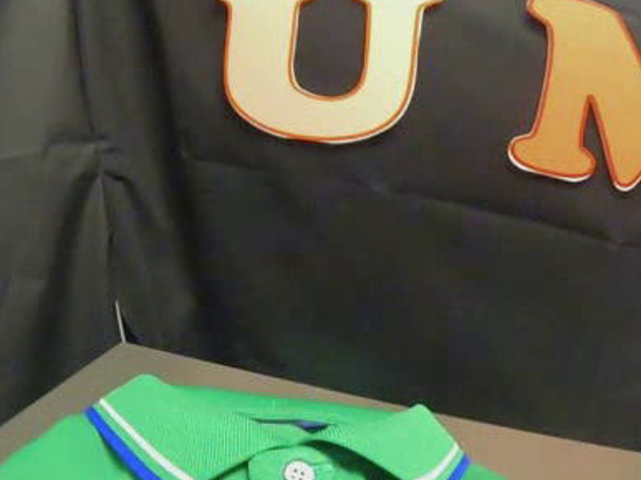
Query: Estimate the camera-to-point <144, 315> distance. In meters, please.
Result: 0.957
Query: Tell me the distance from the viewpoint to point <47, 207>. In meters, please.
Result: 0.823
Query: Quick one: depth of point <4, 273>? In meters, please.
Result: 0.756
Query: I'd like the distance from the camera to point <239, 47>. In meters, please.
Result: 0.833
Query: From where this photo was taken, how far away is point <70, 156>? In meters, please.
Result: 0.853
